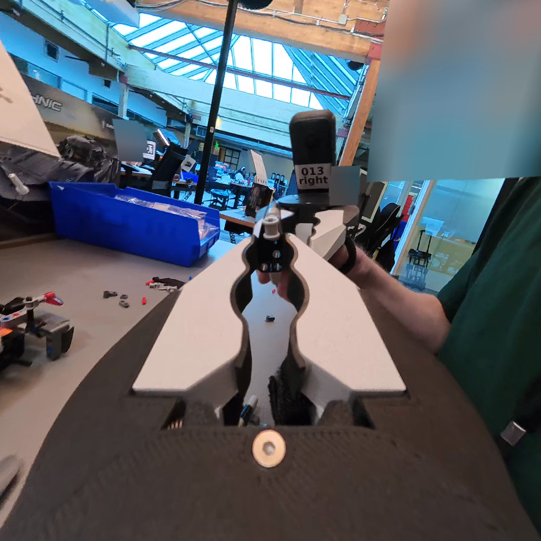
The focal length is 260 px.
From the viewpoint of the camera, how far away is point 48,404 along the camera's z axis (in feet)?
0.664

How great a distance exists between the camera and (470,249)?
3832 mm

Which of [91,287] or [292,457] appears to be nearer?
[292,457]

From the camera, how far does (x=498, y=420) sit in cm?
21.6

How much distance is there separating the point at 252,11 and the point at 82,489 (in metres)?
5.158

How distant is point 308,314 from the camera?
0.084m

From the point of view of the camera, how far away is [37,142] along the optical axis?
1.057 ft

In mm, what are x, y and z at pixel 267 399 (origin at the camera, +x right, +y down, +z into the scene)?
(-4, 126, 263)

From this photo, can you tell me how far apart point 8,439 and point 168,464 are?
0.695 feet

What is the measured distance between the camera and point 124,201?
48.4 centimetres

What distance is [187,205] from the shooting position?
0.685m

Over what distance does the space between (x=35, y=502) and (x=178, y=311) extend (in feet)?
0.159

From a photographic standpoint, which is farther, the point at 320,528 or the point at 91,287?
the point at 91,287

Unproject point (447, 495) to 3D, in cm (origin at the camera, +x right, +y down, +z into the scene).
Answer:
(2.9, 3.7, 4.4)

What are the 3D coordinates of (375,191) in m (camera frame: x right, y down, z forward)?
(0.729, -0.559, 1.832)

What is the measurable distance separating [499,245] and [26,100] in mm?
606

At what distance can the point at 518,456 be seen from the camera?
0.630ft

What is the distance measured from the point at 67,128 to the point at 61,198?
13.6 centimetres

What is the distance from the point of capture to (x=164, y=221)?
1.627 ft
